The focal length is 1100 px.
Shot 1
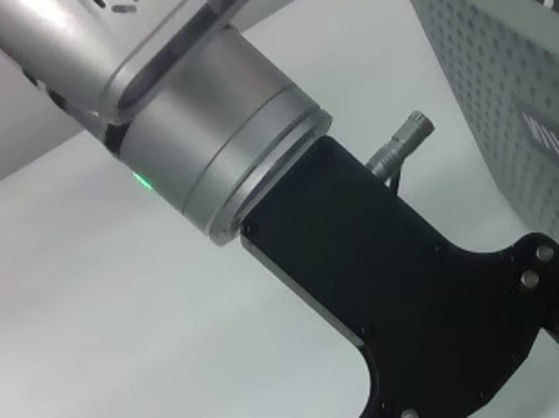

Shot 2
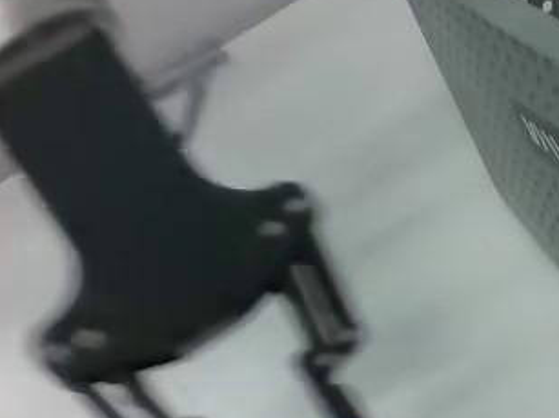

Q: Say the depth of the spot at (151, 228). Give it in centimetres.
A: 32.6
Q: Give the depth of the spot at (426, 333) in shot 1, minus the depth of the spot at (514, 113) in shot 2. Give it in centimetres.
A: -4.7
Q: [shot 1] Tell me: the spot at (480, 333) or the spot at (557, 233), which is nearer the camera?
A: spot at (480, 333)
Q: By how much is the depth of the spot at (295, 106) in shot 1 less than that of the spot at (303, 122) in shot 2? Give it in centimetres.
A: 33.6
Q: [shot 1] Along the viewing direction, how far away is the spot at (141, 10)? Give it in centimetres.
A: 27.8
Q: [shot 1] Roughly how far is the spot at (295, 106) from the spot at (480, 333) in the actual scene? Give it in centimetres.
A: 8.3
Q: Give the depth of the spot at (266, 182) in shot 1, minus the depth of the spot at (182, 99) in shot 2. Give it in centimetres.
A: -44.0
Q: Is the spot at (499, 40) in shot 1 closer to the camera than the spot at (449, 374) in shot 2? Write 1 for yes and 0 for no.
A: 1
